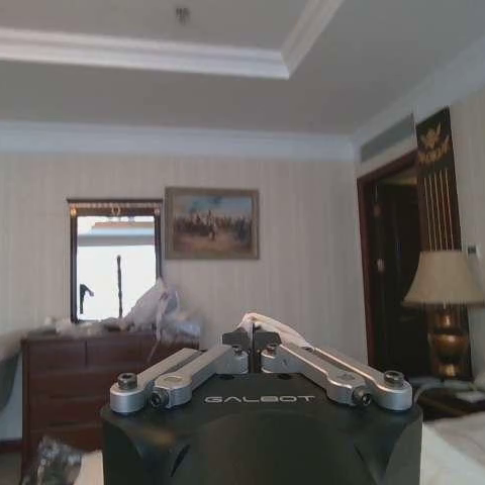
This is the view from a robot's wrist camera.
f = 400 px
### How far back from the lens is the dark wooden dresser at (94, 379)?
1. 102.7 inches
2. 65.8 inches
1

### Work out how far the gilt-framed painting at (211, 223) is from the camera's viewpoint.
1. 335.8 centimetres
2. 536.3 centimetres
1

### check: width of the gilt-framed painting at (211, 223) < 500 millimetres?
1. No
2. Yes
1

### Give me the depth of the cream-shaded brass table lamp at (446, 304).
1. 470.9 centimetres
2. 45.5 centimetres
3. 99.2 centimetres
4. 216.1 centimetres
4

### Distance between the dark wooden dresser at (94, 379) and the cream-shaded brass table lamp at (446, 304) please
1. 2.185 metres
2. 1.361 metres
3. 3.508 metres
1

